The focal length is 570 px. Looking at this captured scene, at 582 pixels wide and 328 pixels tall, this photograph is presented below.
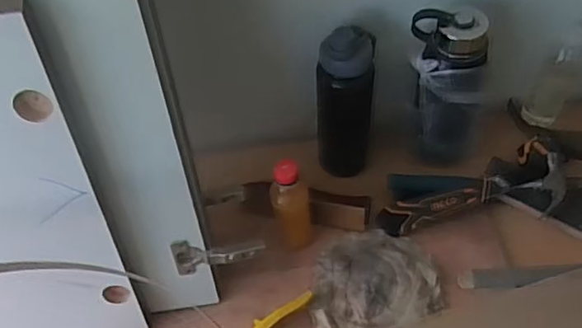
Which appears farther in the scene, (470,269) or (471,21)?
(470,269)

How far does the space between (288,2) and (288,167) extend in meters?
0.232

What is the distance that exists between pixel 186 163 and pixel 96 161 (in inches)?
3.88

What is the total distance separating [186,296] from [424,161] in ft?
1.363

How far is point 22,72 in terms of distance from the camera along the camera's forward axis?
2.172ft

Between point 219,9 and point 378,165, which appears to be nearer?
point 219,9

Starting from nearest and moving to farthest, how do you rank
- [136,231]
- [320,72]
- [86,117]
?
1. [86,117]
2. [136,231]
3. [320,72]

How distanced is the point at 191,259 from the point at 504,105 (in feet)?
1.896

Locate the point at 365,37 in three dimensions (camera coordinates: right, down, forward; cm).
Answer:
(9.6, -16.2, 73.0)

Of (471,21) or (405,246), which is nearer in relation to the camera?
(471,21)

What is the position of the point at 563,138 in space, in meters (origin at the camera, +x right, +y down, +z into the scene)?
(0.446, -0.041, 0.931)

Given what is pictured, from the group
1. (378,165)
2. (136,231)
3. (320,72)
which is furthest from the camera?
(378,165)

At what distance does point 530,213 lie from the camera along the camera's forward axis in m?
0.825

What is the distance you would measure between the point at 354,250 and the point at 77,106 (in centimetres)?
42.2

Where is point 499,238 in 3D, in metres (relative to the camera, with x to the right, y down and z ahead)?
(0.300, 0.108, 0.822)

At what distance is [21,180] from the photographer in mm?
690

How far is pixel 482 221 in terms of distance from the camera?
2.743 feet

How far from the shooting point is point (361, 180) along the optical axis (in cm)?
88.6

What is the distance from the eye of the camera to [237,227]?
0.856 m

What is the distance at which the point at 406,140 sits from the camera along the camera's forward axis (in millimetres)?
888

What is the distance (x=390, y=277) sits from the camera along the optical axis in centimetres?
77.3

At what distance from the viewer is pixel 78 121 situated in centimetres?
57.8

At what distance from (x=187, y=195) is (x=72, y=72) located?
18.7 centimetres
